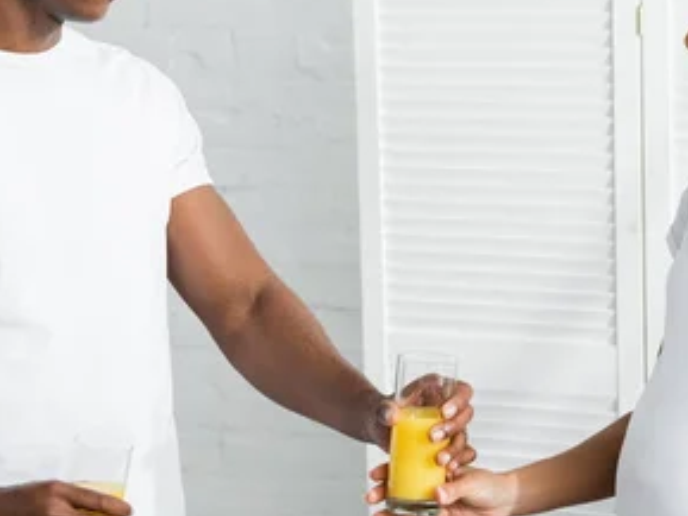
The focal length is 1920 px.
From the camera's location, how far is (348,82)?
3581 mm

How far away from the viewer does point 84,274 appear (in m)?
2.09

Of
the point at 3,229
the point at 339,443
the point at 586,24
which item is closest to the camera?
the point at 3,229

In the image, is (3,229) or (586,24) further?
(586,24)

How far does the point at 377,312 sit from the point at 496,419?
0.85 feet

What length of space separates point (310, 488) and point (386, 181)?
2.87 ft

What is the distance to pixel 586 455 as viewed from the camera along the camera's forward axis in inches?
81.1

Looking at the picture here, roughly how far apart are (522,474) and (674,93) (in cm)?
101

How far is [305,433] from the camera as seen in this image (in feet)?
12.3

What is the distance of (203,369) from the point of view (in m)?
3.80

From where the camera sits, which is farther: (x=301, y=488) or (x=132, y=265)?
(x=301, y=488)

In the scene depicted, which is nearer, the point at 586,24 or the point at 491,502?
the point at 491,502

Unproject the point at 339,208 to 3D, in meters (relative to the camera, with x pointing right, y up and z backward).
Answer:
(-0.01, 0.09, -3.63)

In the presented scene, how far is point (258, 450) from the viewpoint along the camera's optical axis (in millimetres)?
3794

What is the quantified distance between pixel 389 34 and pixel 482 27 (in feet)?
0.53

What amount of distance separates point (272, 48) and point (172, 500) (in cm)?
161

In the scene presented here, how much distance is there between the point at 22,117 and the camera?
2094mm

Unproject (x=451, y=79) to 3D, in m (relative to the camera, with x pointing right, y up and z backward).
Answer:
(0.17, 0.28, -3.02)

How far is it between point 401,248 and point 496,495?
43.2 inches

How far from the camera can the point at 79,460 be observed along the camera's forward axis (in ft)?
6.32

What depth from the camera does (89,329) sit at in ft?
6.83

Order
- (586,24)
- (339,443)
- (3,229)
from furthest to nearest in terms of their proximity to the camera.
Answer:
(339,443) → (586,24) → (3,229)

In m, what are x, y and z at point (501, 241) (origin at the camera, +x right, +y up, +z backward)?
(0.25, 0.03, -3.03)
